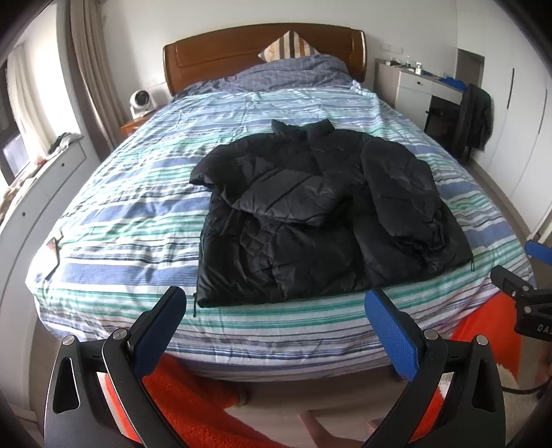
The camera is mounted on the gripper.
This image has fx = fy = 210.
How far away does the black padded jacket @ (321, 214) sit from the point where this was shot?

about 32.6 cm

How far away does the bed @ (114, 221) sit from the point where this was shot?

about 44.6 cm

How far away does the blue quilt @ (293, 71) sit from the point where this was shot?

about 123.6 cm

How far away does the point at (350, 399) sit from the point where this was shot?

about 54.6 cm

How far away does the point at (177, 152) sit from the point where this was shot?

about 66.1 cm

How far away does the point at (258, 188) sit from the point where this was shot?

about 40.8 cm

